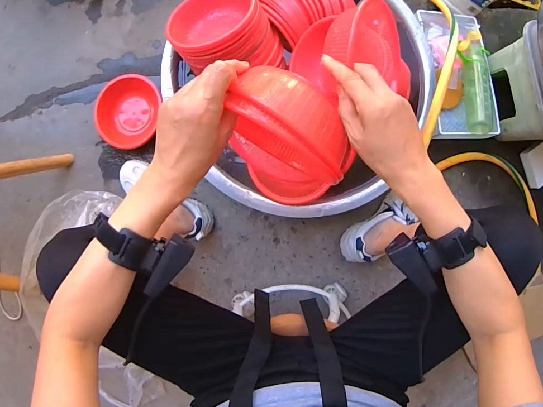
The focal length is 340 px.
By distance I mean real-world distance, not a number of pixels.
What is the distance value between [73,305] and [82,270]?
0.120 feet

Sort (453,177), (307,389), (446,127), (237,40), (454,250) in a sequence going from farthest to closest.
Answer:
(453,177), (446,127), (237,40), (307,389), (454,250)

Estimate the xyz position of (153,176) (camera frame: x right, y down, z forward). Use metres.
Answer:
(-0.115, -0.025, 0.322)

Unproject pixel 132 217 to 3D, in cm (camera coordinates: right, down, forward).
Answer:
(-13.1, 1.5, 30.8)

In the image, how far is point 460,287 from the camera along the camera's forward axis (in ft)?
1.015

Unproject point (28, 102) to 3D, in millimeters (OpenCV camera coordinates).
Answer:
(-684, -269, 759)

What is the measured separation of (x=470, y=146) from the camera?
2.452 ft

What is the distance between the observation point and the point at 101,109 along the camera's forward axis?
729mm

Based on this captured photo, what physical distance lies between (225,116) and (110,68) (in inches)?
24.26

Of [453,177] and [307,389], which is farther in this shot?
[453,177]

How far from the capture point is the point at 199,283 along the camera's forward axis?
810 mm

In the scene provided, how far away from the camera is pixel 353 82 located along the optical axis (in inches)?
12.03

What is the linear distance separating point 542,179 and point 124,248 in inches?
39.98

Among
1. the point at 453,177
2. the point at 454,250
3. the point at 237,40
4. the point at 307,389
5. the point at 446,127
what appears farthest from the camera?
the point at 453,177

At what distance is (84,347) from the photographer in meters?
0.283

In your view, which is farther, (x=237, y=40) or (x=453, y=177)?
(x=453, y=177)

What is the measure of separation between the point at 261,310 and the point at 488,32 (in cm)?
94.2

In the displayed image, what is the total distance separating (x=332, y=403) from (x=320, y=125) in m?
0.344

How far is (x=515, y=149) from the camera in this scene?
75.8 centimetres

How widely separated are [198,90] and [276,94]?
7.3 centimetres

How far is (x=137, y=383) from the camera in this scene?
31.67 inches

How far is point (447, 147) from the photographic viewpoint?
75.0cm
